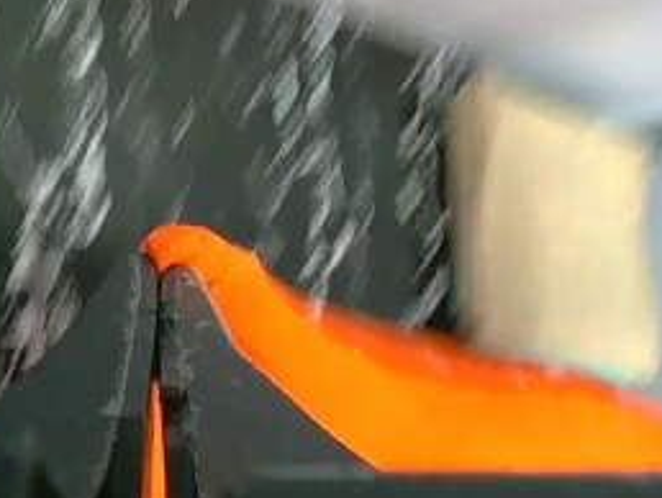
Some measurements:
depth at the surface at column 388, row 75: 81.6 centimetres
depth of the surface at column 581, row 268: 90.2 centimetres
measured depth of the surface at column 70, row 186: 58.1 centimetres
the surface at column 581, row 268 to the surface at column 60, row 278 straight line: 49.5 centimetres
the surface at column 632, row 381 vs the surface at column 60, row 278 farther: the surface at column 632, row 381
depth to the surface at column 37, row 268: 55.8 centimetres
point-to-point distance the surface at column 37, row 268–the surface at column 388, row 75: 36.7 centimetres
